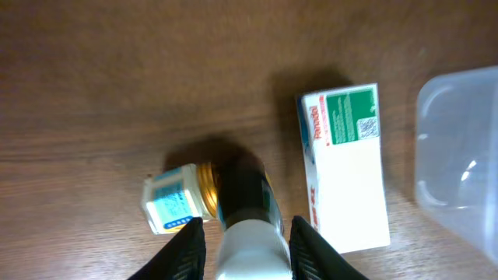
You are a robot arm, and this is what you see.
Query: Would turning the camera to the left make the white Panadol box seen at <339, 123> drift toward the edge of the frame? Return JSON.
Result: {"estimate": "yes"}
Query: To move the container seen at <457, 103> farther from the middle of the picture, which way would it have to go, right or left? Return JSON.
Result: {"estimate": "right"}
